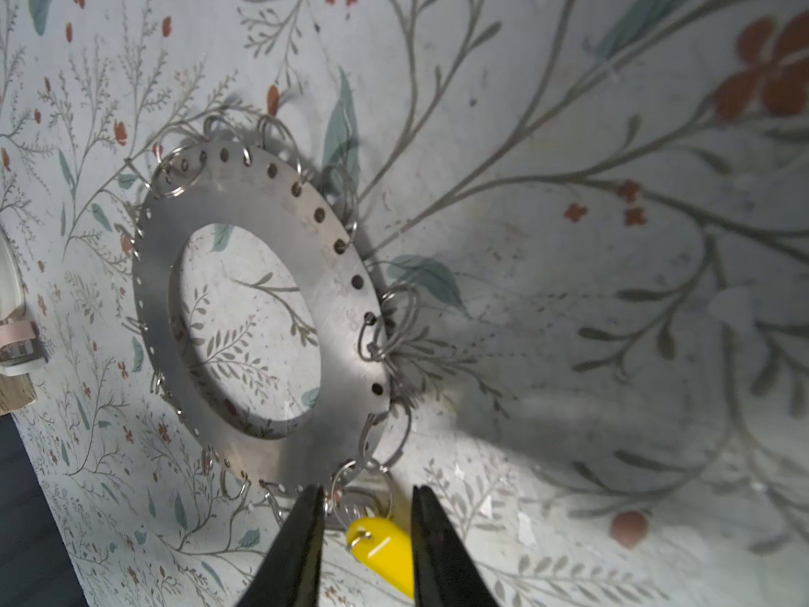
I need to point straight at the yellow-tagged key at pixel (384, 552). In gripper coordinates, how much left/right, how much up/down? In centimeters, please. 0.7 centimeters right, then 3.8 centimeters down.
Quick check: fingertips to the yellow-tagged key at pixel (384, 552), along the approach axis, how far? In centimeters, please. Approximately 1.0 centimeters.
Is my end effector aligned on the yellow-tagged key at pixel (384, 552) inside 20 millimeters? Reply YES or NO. NO.
